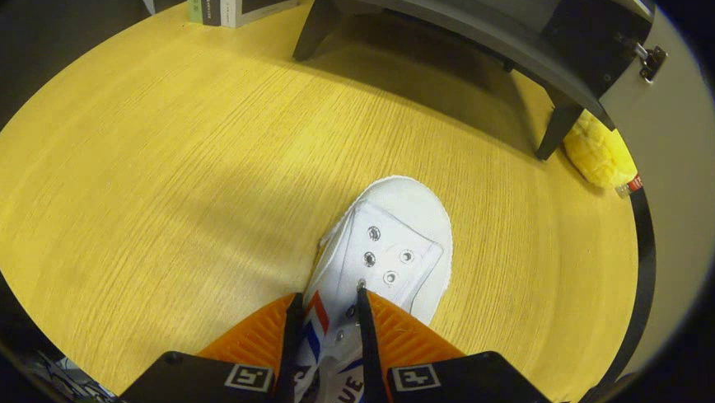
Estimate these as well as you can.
depth reading for the yellow wood-grain table at x=147, y=166 (cm)	16.7
spatial distance the yellow wood-grain table at x=147, y=166 to the spot at x=232, y=13 (cm)	25.7
distance from camera to the spot at x=153, y=304 (cm)	13.2
far object the spot at x=232, y=13 vs the spot at x=209, y=227	spot at x=232, y=13
